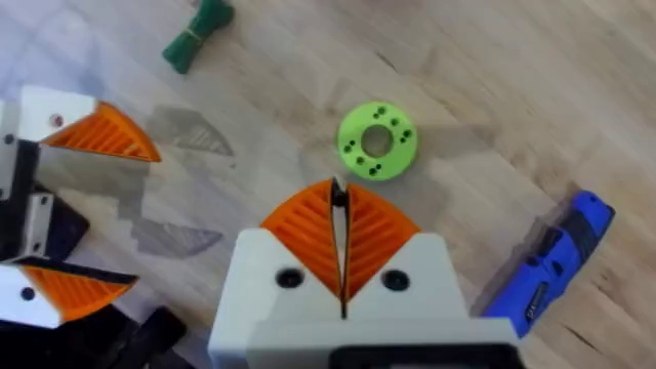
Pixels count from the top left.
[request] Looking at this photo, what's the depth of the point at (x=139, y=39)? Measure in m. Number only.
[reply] 0.442
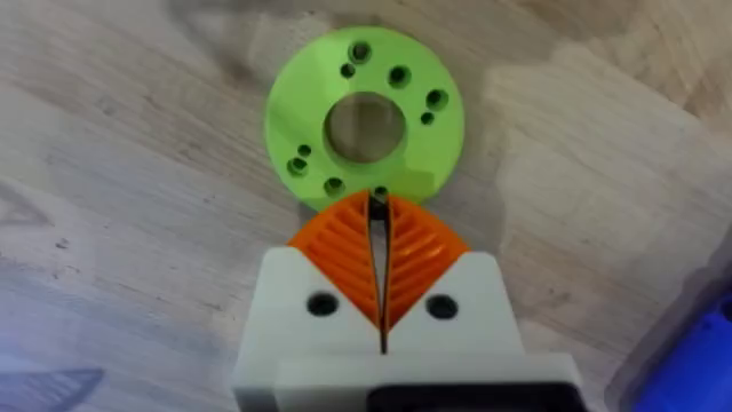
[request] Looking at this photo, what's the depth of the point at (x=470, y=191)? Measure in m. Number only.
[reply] 0.226
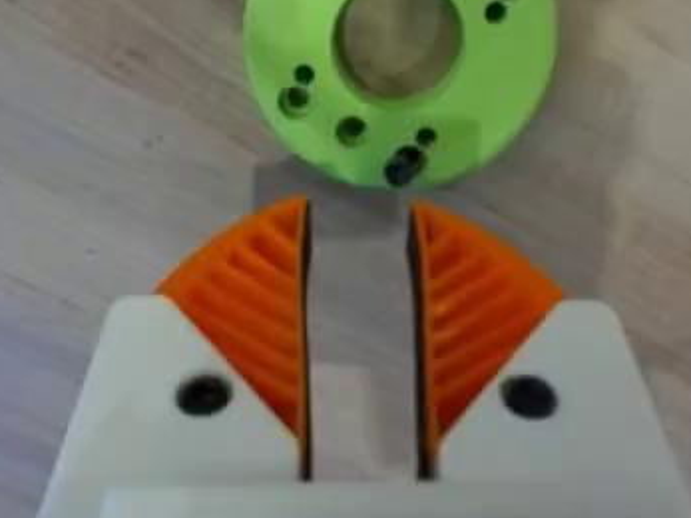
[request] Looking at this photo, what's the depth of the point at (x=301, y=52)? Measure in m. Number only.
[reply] 0.212
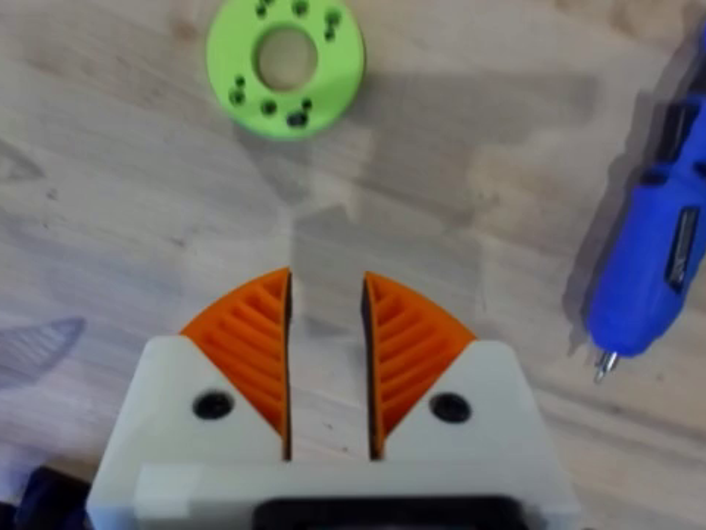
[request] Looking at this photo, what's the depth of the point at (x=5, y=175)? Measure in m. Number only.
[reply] 0.330
